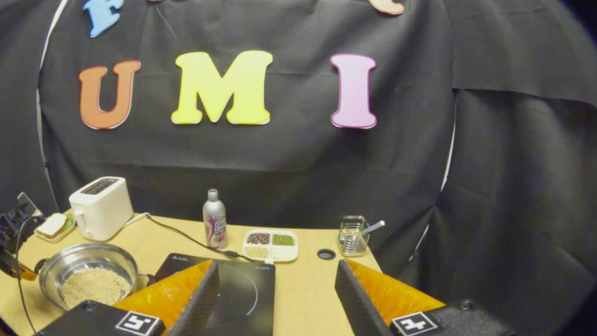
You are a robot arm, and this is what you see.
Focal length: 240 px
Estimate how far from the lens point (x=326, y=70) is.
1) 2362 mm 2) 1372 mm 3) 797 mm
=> 3)
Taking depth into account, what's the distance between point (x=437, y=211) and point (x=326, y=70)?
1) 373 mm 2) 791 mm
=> 2)
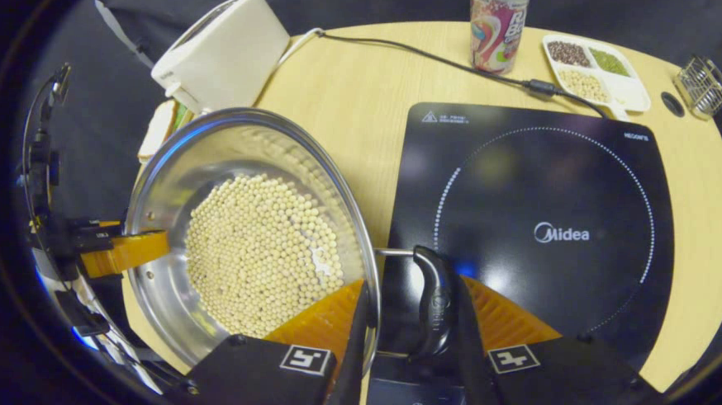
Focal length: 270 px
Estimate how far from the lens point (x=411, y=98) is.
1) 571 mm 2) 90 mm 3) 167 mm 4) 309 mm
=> 4)
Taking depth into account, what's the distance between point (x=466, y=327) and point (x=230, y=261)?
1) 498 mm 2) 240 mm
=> 2)
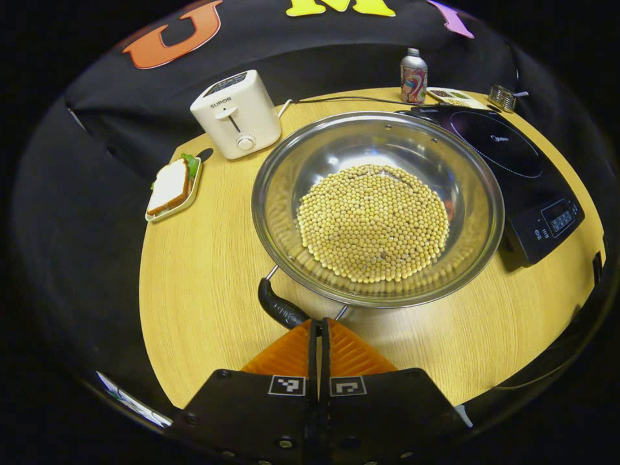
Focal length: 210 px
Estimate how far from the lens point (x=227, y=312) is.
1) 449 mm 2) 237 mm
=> 2)
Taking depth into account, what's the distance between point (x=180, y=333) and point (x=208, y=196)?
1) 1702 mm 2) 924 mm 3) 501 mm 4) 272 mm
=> 4)
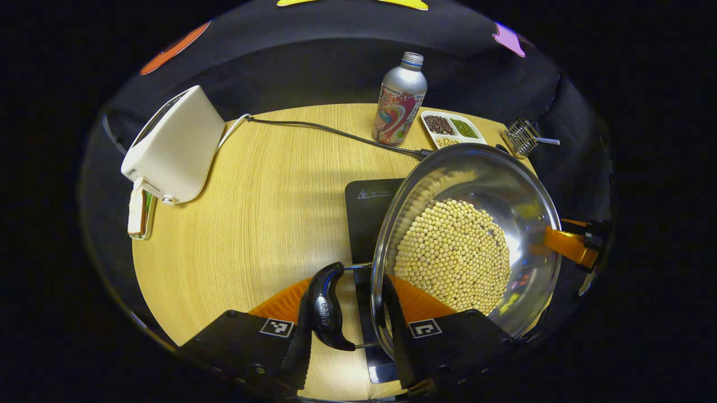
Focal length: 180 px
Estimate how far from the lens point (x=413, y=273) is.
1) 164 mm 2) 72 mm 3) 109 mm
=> 1)
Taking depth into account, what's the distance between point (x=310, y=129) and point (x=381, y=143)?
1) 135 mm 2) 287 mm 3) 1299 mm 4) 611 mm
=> 1)
